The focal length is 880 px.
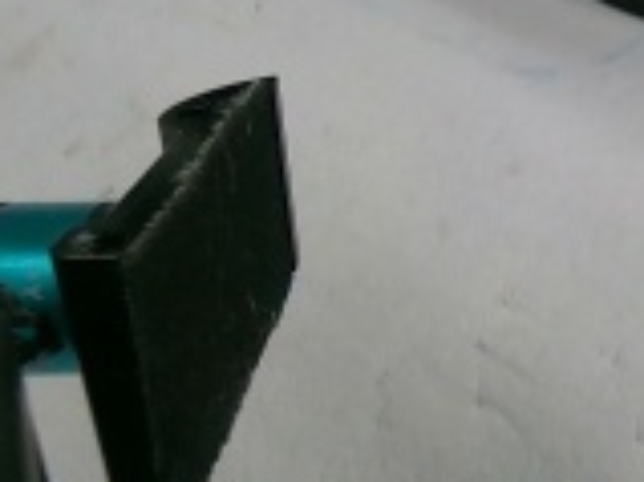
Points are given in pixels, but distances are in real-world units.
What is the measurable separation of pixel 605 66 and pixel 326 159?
0.231ft

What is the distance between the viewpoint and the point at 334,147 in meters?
0.196

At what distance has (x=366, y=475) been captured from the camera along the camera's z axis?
0.159 metres

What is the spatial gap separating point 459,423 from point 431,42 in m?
0.094

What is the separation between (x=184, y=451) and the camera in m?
0.087

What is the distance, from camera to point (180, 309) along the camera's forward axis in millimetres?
87

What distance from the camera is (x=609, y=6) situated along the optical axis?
0.691 feet

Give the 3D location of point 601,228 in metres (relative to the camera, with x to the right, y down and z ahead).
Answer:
(0.059, -0.002, 0.179)

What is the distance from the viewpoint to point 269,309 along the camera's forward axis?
0.109 m

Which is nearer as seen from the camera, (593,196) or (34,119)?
(593,196)

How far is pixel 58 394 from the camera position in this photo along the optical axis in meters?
0.173

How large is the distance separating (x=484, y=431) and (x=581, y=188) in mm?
58

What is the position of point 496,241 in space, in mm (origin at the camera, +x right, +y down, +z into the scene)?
(36, 0, 180)

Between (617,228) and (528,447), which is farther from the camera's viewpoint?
(617,228)

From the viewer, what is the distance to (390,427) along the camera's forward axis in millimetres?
163

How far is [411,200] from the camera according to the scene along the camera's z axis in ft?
0.612

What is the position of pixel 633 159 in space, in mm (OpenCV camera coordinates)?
(69, -18, 186)

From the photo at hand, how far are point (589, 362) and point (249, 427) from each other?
6.4 cm

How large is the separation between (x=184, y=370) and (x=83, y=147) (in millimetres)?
124

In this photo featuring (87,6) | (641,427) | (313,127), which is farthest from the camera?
(87,6)

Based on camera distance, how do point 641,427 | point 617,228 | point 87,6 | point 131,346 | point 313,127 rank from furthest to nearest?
1. point 87,6
2. point 313,127
3. point 617,228
4. point 641,427
5. point 131,346

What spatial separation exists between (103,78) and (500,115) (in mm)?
90

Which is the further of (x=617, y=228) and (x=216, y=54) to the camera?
(x=216, y=54)
